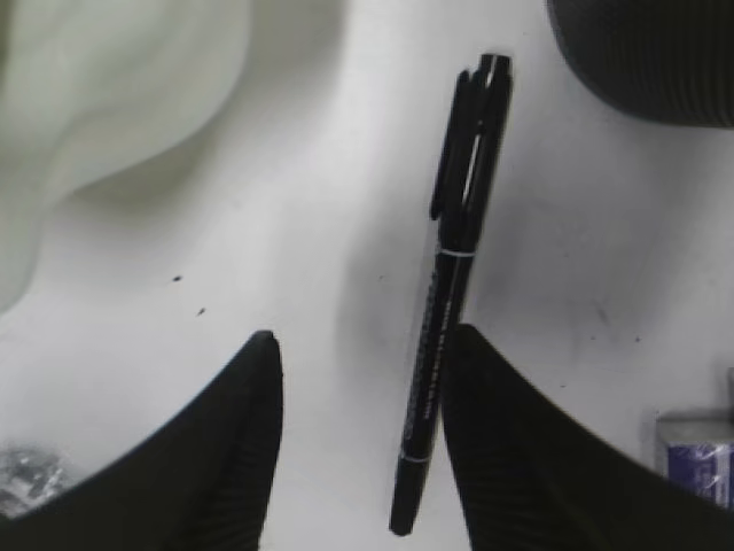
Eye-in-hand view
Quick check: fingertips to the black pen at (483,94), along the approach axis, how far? I'd say 0.049 m.
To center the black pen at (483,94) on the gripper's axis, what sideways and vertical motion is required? It's 0.032 m right and 0.050 m up.
